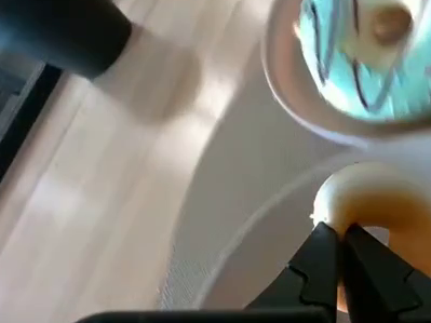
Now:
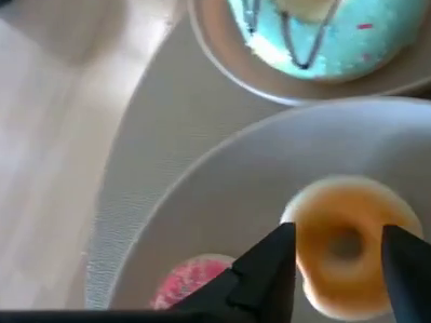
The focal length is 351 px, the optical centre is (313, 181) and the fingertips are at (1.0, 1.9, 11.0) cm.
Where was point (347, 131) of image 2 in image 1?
[417, 167]
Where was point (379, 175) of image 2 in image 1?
out of view
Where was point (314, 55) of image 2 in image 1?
[383, 99]
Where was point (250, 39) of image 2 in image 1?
[321, 86]
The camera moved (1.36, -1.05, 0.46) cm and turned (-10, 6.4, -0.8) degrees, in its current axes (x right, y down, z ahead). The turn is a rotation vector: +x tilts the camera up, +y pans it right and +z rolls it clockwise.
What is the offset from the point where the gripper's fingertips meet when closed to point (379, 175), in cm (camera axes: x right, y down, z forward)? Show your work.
Same point in image 1: out of view, so can't triangulate
Depth by eye ≈ 13.5 cm
Right of the camera = (x - centre x) * depth / focal length = (379 - 313) * 13.5 / 351 = 2.5 cm
Down from the camera = (y - centre y) * depth / focal length = (175 - 181) * 13.5 / 351 = -0.2 cm
From the fingertips = (right, down, depth) - fingertips = (2.5, -0.2, 13.5) - (1.0, 1.9, 11.0) = (1.5, -2.1, 2.5) cm
If I closed now, would that point be between the fingertips? no
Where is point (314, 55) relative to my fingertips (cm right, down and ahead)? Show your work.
Same point in image 1: (383, 99)
Lens distortion: small
Corrected for the turn = (383, 99) rotated by (10, -6.4, 0.8) degrees = (347, 34)
Parallax in x = 347 - 314 = 33 px
Pixels from centre = 347 - 313 = 34 px
Depth = (focal length * move right - pixels from centre * move ahead) / parallax = (351 * 1.36 - 34 * 0.46) / 33 = (477.36 - 15.64) / 33 = 461.72 / 33 = 14.0 cm
Right of the camera = (x - centre x) * depth / focal length = (314 - 313) * 14.0 / 351 = 0.0 cm
Down from the camera = (y - centre y) * depth / focal length = (55 - 181) * 14.0 / 351 = -5.0 cm
From the fingertips = (right, down, depth) - fingertips = (0.0, -5.0, 14.0) - (1.0, 1.9, 11.0) = (-1.0, -6.9, 3.0) cm
If I closed now, would that point be between the fingertips? no
